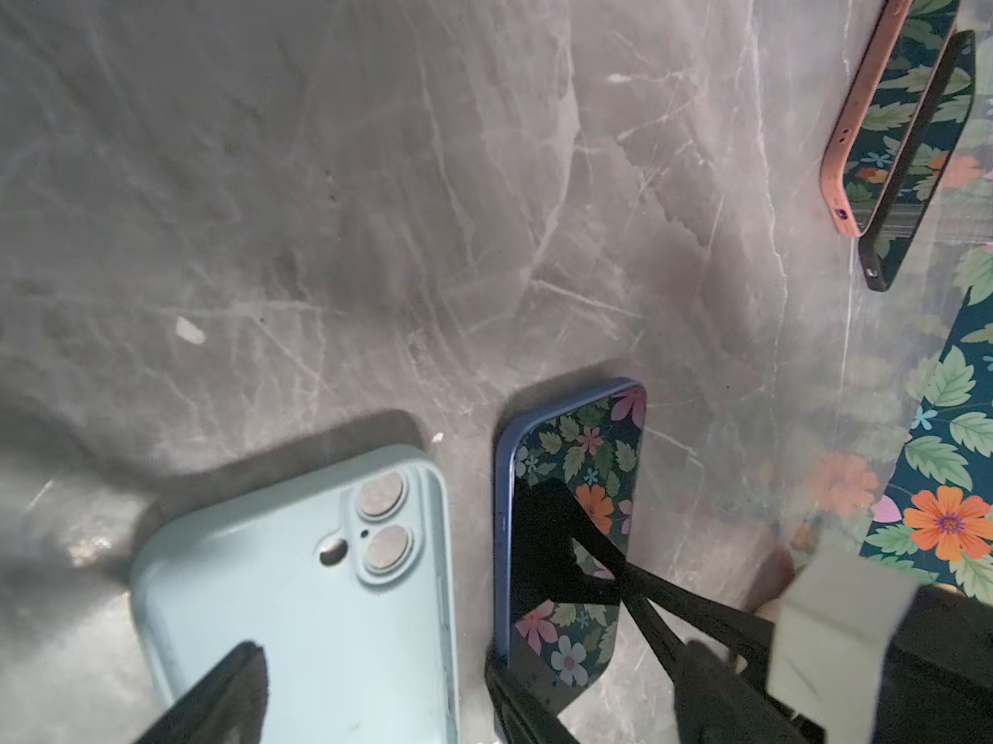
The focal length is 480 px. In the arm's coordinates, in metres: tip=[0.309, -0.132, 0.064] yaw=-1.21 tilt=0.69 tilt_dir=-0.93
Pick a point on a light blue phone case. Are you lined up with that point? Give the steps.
Light blue phone case: pixel (320, 631)
Going straight down, the gripper lands at: (350, 543)
Gap right in the picture ≈ -0.010 m
Gap up in the picture ≈ -0.024 m
Picture right, in the arm's axes = (cos(yaw), sin(yaw)) = (cos(-1.21), sin(-1.21)) = (0.353, -0.936)
Picture up, in the arm's axes = (-sin(yaw), cos(yaw)) = (0.936, 0.353)
Move = gap right · picture right + gap up · picture up = -0.010 · (0.353, -0.936) + (-0.024) · (0.936, 0.353) = (-0.026, 0.001) m
New position = tip + move = (0.309, -0.132) + (-0.026, 0.001) = (0.283, -0.131) m
Distance to move = √((-0.026)² + 0.001²) = 0.026 m
Lined up (within 0.02 m)? 0.026 ≥ 0.02, so no
